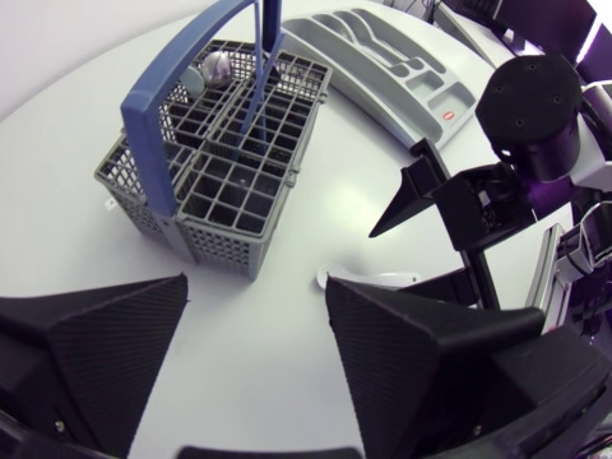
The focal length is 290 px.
Prompt: Is point (73, 344) at less than 7 centimeters from the camera? Yes or no?
Response: yes

Prompt: Which one's further back, point (426, 46) or point (292, 444)?
Response: point (426, 46)

Prompt: Point (376, 347) vs point (342, 295): is the first one nearer the camera? Yes or no?
Response: yes

